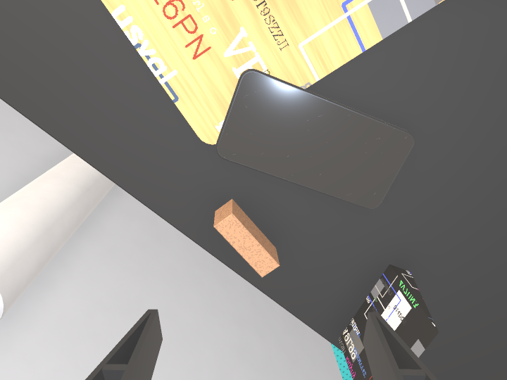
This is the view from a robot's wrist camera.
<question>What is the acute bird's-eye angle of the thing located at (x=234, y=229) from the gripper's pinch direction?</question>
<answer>Around 53°</answer>
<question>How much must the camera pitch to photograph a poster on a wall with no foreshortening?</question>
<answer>Around 67°</answer>
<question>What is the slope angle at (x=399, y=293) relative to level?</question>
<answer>Around 90°</answer>
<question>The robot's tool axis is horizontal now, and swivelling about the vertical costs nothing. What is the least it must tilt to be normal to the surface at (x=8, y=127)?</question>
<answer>Around 0°</answer>
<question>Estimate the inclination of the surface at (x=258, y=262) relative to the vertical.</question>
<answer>Around 90°</answer>
